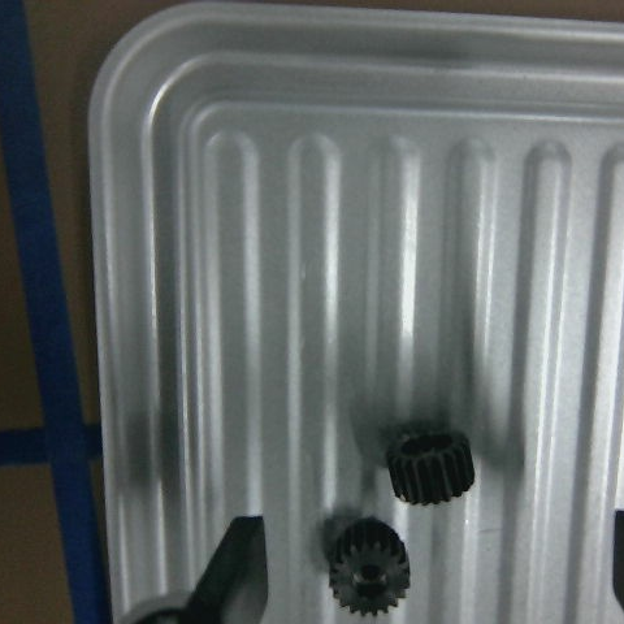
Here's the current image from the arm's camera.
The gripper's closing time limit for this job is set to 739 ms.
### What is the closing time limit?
The closing time limit is 739 ms.

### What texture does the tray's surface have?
It has raised parallel ridges running along it.

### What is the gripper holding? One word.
Nothing

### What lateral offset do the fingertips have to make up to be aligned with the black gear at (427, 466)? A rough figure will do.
Lining my fingers up with the black gear at (427, 466) takes a sideways move of 3 mm left.

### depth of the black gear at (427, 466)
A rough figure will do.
The estimated depth of the black gear at (427, 466) from the camera is 154 mm.

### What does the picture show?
A robot gripper is above a ridged silver metal tray with two small dark gears on it, and blue tape is on the brown surface beside it.

